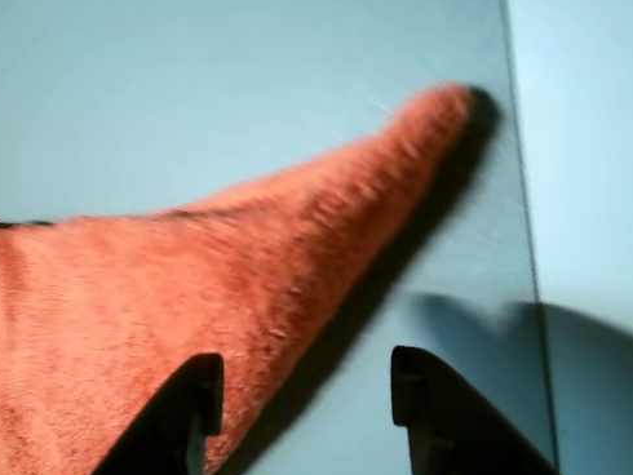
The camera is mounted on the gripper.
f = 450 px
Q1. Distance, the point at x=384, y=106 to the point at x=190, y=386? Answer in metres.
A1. around 0.076 metres

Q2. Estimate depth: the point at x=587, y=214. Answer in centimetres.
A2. around 9.3 centimetres

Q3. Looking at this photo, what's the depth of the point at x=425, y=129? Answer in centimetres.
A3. around 9.1 centimetres

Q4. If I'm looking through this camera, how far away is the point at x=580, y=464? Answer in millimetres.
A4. around 100 millimetres

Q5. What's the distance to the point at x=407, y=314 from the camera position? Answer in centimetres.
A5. around 11.3 centimetres

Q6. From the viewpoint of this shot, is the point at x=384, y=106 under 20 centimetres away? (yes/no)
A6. yes

